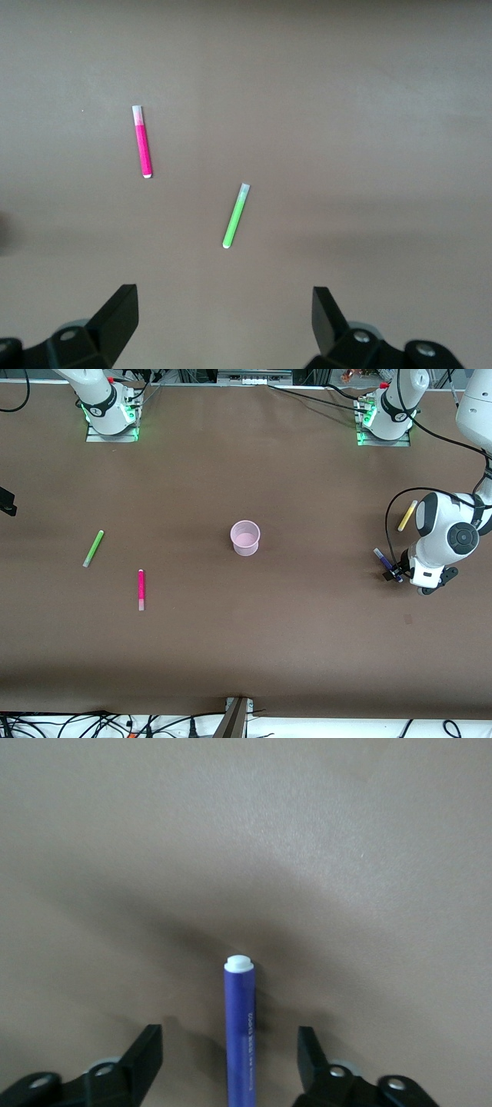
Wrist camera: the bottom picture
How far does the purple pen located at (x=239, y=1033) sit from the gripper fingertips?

17 mm.

